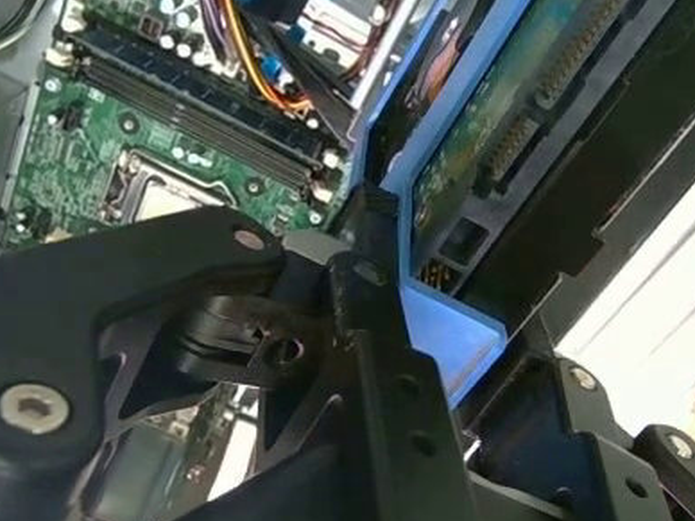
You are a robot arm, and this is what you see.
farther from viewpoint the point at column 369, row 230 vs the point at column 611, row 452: the point at column 369, row 230
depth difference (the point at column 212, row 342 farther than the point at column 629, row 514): 2.3 cm
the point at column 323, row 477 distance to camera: 8.1 cm
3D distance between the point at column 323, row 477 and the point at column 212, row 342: 3.5 cm
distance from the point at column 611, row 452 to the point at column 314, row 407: 4.3 cm
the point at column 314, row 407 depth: 10.1 cm
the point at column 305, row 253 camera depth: 12.5 cm
